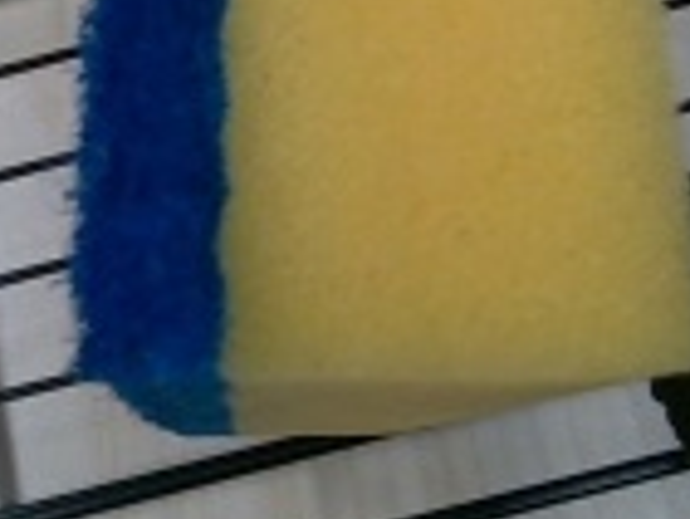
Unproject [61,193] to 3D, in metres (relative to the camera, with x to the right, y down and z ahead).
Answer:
(-0.057, -0.013, 0.206)

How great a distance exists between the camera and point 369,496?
19.7cm

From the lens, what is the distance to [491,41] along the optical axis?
0.068 m

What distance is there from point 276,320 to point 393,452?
14.0cm

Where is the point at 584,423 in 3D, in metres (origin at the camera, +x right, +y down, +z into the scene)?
(0.042, 0.029, 0.201)

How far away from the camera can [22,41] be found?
0.212 meters

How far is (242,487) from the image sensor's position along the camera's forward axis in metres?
0.196

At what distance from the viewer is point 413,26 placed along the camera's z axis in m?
0.068

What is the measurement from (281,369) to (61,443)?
14.5 centimetres

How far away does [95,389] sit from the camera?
199 mm

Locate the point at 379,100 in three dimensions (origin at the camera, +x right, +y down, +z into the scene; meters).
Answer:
(0.002, -0.010, 0.066)

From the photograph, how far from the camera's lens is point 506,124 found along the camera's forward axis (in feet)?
0.221

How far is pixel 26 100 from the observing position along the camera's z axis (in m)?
0.209

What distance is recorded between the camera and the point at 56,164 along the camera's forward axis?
207mm
